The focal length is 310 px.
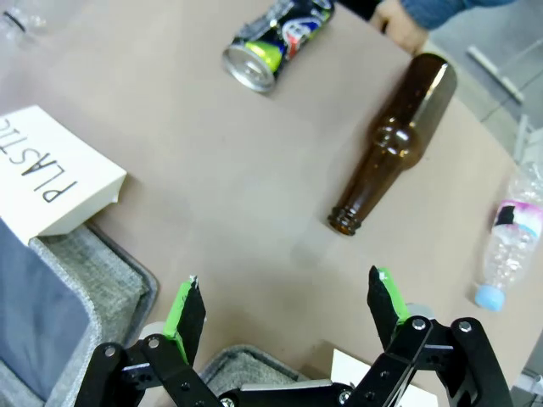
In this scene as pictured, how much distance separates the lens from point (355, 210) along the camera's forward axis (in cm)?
22.7

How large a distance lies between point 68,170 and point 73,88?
12.5cm

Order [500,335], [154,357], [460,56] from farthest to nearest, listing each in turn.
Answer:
[460,56] → [500,335] → [154,357]

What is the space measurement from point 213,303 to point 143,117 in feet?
0.565

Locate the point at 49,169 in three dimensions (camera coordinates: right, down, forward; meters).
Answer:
(-0.154, -0.028, 0.174)

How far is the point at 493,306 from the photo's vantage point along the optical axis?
24.1 cm

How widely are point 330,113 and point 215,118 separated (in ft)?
0.340

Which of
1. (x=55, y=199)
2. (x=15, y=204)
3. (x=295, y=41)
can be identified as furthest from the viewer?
(x=295, y=41)

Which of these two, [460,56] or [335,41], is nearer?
[335,41]

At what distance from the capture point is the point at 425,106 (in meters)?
0.228

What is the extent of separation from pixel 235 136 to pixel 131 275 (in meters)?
0.141

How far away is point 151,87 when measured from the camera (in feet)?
0.837

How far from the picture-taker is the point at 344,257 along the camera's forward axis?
0.852 feet

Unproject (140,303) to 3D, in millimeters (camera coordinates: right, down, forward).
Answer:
(-107, 77, 228)

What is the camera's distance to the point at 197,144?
0.255 meters

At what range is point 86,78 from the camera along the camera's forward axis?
248 mm

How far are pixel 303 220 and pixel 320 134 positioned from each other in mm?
79

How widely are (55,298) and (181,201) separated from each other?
145mm

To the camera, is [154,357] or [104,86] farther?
[104,86]

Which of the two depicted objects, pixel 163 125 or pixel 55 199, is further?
pixel 163 125

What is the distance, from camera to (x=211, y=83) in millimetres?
262

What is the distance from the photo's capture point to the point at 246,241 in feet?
0.826

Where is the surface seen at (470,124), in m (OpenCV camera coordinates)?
(0.226, -0.098, 0.293)
